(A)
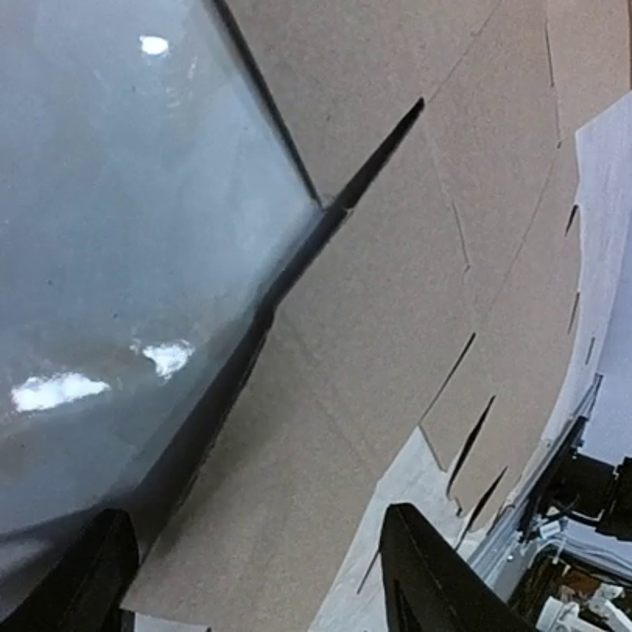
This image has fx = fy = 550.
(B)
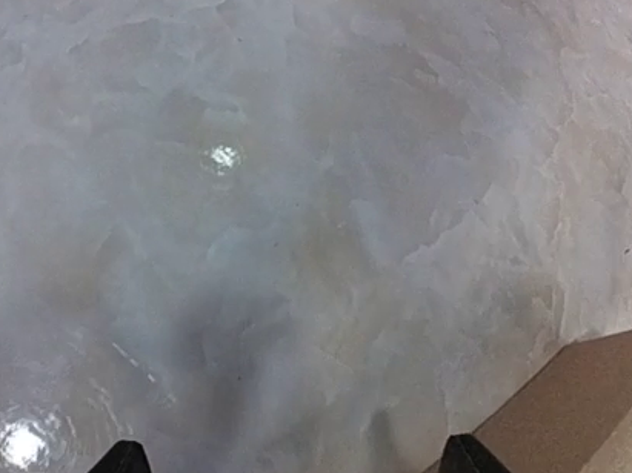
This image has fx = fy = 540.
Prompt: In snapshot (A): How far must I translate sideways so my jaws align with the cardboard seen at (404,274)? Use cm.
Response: right 4.1

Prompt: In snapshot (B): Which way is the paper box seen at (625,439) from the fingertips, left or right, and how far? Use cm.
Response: right 8.1

